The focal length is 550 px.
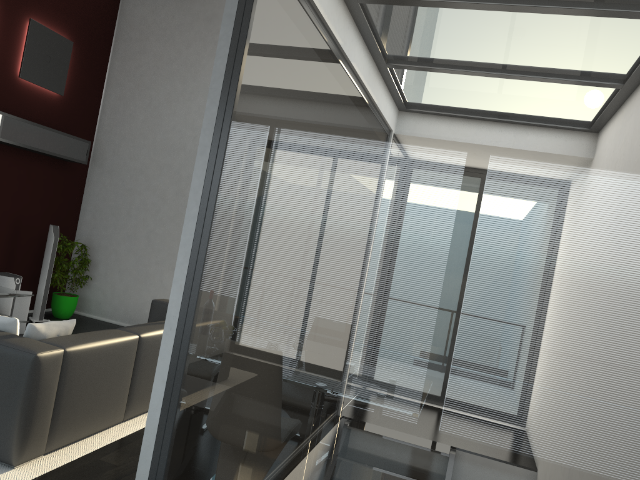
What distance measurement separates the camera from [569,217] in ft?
5.45

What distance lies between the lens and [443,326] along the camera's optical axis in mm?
1745

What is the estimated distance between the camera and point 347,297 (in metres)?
1.84

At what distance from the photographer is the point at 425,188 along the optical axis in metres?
1.78

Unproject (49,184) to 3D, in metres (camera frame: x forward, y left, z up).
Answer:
(6.97, 3.40, 0.70)

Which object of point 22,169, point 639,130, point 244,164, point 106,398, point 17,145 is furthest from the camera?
point 22,169

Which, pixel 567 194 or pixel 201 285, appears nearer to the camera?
pixel 567 194

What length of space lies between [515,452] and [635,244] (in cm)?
71

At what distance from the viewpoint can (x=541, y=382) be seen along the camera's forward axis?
5.43ft

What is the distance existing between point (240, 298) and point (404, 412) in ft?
2.20

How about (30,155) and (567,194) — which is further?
(30,155)

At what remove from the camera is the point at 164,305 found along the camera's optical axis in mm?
5646

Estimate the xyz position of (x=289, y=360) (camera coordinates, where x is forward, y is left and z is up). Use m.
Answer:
(1.88, 0.10, -0.41)

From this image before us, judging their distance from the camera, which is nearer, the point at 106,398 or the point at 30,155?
the point at 106,398

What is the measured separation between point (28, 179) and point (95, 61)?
6.13ft

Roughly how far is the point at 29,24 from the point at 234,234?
5.70 meters

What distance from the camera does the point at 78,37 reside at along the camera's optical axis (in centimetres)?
699

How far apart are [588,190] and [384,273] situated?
0.66 meters

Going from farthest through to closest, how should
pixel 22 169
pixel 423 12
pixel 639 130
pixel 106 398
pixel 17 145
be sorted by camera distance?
pixel 22 169, pixel 17 145, pixel 106 398, pixel 423 12, pixel 639 130

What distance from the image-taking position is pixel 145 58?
7.43m

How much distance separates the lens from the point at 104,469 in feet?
10.7

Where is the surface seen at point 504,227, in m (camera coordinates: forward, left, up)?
(1.71, -0.57, 0.04)

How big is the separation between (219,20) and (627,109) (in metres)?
6.42
